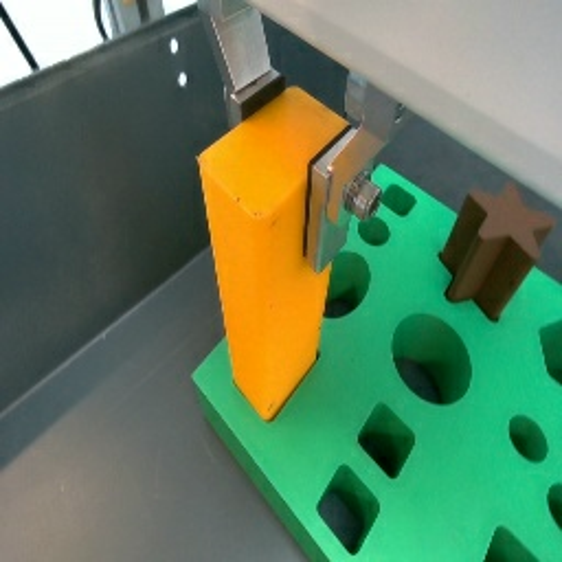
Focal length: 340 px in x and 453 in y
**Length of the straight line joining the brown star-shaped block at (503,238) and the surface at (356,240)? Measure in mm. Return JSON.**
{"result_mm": 102}

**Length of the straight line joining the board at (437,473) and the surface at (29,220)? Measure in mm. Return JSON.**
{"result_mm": 286}

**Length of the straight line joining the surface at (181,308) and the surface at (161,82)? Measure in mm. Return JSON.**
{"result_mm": 141}

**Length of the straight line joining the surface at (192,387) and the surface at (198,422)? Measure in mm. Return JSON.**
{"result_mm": 23}

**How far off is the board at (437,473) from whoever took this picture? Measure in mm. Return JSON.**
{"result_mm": 196}

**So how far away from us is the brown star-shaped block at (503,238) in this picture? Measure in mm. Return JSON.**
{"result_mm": 216}

